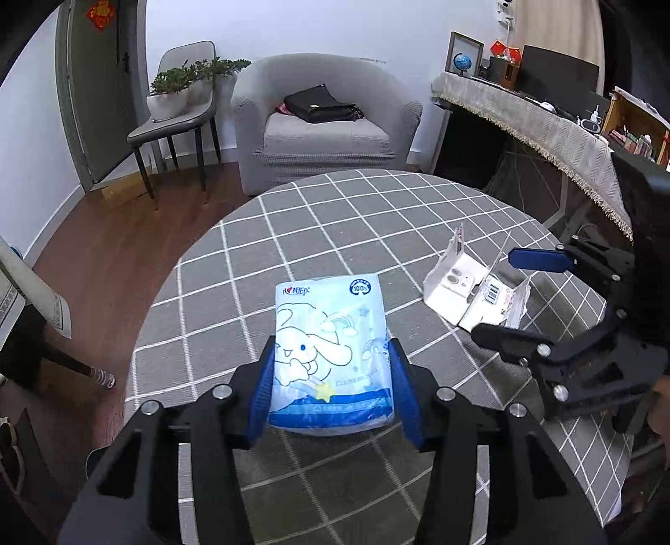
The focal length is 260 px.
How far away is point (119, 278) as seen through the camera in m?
0.78

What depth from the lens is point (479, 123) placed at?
108.8 centimetres

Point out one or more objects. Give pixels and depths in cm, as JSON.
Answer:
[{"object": "blue tissue pack", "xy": [330, 348], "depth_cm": 10.7}, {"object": "round table", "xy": [318, 218], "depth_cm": 22.2}]

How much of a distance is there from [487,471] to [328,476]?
0.09 m

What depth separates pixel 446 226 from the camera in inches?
9.28

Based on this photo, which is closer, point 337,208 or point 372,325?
point 372,325

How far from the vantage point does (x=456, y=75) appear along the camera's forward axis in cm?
95.5

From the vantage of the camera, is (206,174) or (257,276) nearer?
(257,276)

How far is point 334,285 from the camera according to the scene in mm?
125

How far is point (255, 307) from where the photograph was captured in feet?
0.52

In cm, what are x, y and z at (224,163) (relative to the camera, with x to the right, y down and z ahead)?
(-68.5, -72.2, 140.9)

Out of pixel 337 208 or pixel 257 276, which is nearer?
pixel 257 276

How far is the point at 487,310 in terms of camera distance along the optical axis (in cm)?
17.0

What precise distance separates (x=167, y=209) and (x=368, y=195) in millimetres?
1230

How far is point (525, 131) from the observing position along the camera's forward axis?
66.6 centimetres

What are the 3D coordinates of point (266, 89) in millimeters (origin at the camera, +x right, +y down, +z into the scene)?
(-274, -765, 819)

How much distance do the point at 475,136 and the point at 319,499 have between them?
1.63m
